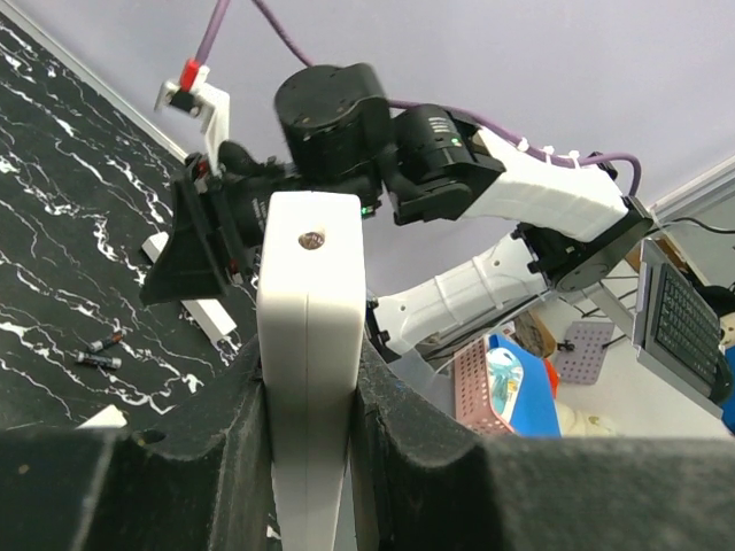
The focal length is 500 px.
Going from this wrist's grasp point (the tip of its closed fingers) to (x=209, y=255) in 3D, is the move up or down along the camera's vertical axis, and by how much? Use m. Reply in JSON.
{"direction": "up", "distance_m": 0.034}

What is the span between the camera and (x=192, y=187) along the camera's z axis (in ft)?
1.112

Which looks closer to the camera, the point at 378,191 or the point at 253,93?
the point at 378,191

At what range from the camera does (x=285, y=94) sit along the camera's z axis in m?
0.313

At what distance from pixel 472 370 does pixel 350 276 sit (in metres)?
0.923

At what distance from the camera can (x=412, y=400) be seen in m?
0.093

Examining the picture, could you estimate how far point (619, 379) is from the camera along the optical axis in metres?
2.731

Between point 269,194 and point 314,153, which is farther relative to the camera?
point 269,194

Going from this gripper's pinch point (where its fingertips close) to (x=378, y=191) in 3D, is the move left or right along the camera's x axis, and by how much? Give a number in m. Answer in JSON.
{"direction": "right", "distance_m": 0.025}

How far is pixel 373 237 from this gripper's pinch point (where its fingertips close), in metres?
0.752

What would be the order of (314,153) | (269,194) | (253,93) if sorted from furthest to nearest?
(253,93), (269,194), (314,153)

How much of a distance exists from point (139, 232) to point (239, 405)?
58.5cm

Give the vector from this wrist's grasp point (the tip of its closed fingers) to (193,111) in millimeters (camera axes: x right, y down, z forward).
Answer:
(-104, -133, 187)

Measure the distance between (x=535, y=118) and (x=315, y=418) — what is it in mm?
734

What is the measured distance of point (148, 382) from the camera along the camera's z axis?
0.500m

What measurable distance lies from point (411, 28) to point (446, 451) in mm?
719

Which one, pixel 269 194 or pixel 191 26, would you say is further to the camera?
pixel 191 26

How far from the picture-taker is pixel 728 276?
2894mm

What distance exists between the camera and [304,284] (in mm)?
89

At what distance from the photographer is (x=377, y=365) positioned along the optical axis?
0.372 feet

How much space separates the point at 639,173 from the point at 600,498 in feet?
2.683

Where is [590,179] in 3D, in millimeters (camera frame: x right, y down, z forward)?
(201, -87, 471)

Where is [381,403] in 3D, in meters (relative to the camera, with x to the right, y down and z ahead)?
(0.002, 0.023, 0.091)

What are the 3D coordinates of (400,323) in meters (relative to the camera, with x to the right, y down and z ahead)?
(0.038, 0.058, 0.606)

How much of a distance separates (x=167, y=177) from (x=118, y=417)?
1.244ft

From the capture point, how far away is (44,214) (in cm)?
51.3

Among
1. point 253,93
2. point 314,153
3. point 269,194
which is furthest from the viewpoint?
point 253,93
